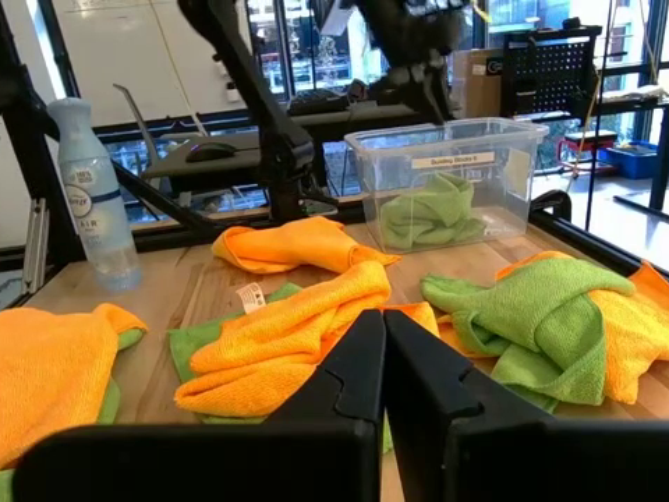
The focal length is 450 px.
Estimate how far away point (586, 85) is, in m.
2.325
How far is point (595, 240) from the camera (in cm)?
57.9
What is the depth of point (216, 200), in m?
1.133
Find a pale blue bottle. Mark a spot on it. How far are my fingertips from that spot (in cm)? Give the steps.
Where the fingertips would meet: at (388, 329), depth ~ 10.9 cm
Pale blue bottle: at (85, 181), depth ~ 53.3 cm
Ahead = object depth - fingertip depth = 53.3 - 10.9 = 42.4 cm
Right of the fingertips ~ -31.8 cm
Down from the fingertips ~ -10.2 cm
Total distance = sqrt(ahead**2 + right**2 + down**2) = sqrt(42.4**2 + (-31.8)**2 + (-10.2)**2) = 54.0 cm
